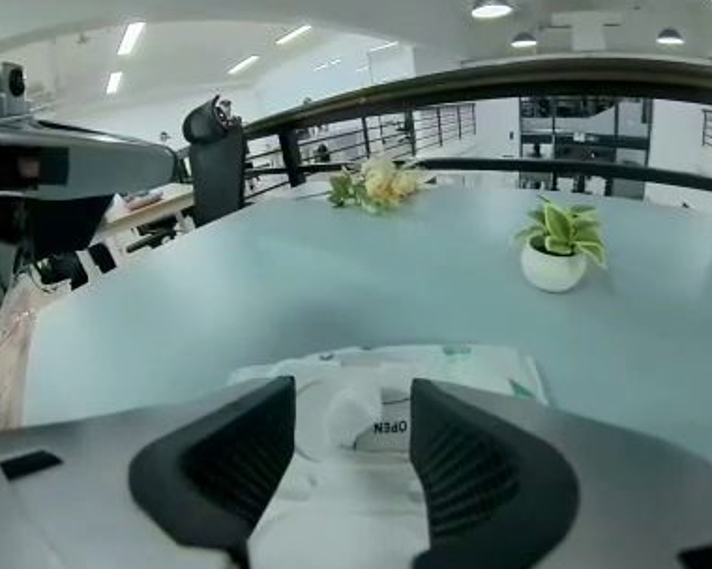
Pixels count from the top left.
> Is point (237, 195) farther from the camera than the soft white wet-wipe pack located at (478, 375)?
yes
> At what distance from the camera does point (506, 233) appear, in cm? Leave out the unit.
35.6
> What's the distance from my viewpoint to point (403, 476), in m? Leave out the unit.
0.111
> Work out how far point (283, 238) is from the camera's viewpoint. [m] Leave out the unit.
0.466
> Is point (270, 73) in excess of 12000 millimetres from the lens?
no
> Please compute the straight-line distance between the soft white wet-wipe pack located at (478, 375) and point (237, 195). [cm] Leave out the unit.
113.4
